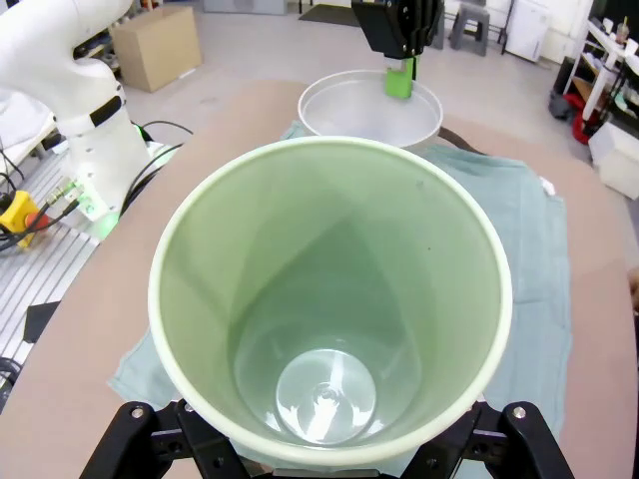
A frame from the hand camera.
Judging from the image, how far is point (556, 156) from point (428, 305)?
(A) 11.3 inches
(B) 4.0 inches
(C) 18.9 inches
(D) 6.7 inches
C

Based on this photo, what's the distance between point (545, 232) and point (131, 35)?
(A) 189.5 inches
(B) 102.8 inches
B

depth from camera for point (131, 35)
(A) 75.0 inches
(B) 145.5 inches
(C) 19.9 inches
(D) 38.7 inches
A

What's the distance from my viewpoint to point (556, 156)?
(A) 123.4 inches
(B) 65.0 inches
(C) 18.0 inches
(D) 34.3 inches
C

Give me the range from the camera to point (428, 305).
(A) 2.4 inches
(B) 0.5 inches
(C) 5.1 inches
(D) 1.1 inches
C

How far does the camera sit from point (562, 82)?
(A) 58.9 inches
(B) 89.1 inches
B

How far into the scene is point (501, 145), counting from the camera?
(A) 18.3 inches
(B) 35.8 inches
A

